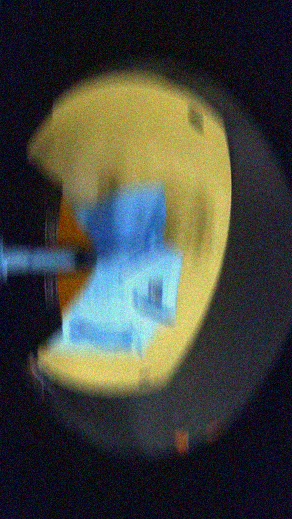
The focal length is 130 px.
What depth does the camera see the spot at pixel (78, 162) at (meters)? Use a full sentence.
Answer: The distance from the camera to the spot at pixel (78, 162) is 0.135 m.
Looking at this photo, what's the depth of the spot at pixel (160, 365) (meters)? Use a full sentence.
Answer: The camera is separated from the spot at pixel (160, 365) by 0.359 m.
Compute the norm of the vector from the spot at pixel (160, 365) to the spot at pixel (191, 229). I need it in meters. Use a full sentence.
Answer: The distance from the spot at pixel (160, 365) to the spot at pixel (191, 229) is 0.473 m.
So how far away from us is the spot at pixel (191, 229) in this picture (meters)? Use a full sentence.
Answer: The spot at pixel (191, 229) is at a depth of 0.232 m.
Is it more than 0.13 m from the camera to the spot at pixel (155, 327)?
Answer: Yes.
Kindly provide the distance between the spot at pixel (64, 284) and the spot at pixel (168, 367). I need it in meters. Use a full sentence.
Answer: Between the spot at pixel (64, 284) and the spot at pixel (168, 367), the distance is 0.572 m.
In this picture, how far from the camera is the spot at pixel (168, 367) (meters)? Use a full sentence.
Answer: The spot at pixel (168, 367) has a depth from the camera of 0.394 m.
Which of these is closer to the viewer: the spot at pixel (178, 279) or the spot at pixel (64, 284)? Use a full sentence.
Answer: Between the spot at pixel (178, 279) and the spot at pixel (64, 284), the one closer to the camera is the spot at pixel (64, 284).
